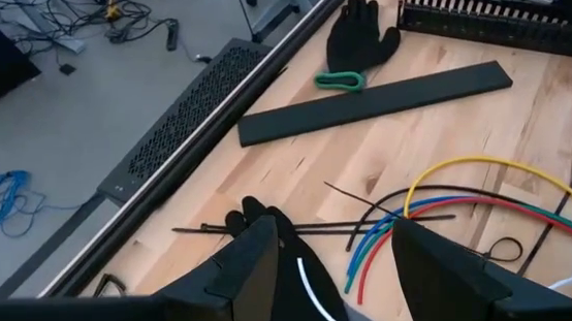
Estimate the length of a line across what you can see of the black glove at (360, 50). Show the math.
Physical span ~ 10.2 cm
Edges: (329, 35), (383, 62)
Span in pixels = sqrt((383 - 329)**2 + (62 - 35)**2) = 60 px
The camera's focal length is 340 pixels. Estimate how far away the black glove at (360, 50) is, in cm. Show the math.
Distance from the camera = focal length * physical span / span in pixels = 340 * 10.2 / 60 = 57.8 cm
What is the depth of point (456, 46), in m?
0.534
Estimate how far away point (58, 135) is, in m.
1.730
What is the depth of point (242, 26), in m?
2.117
